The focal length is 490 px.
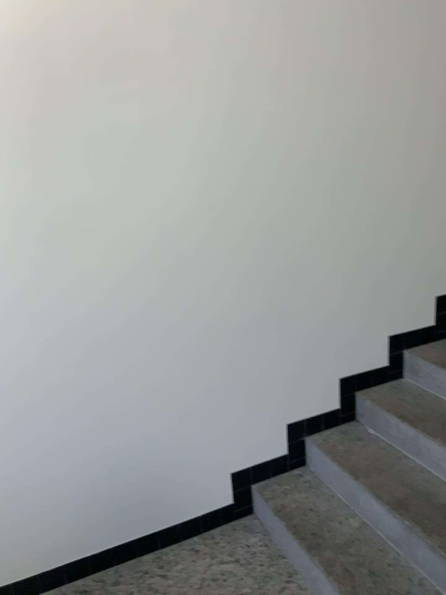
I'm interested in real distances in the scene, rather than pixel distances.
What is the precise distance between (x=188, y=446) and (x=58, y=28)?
164 cm

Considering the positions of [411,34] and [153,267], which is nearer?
[153,267]

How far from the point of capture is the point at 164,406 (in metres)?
2.02

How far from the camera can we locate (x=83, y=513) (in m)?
1.97

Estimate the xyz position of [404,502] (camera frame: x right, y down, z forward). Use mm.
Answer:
(681, 789, 1848)

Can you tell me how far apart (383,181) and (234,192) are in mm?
750

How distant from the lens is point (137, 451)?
6.59 ft

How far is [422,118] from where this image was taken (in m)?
2.26

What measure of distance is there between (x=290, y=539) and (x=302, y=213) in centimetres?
133

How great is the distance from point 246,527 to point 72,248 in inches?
56.9

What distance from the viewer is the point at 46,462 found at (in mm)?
1861

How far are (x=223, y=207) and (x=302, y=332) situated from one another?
2.27 ft

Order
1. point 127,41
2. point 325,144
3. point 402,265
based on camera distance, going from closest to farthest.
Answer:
point 127,41
point 325,144
point 402,265

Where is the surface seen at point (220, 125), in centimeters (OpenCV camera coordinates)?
(0, -62, 186)

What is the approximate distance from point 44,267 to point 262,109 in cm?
101

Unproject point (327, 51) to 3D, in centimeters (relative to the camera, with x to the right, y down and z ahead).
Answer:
(42, -96, 198)

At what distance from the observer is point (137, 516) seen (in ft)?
6.82

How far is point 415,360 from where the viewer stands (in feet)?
7.99

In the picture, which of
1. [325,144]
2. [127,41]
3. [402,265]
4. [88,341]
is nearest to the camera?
[127,41]

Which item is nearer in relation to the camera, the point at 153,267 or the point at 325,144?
the point at 153,267

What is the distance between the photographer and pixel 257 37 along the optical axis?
6.07ft

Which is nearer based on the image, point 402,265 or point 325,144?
point 325,144

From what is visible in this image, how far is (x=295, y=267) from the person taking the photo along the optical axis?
214 centimetres
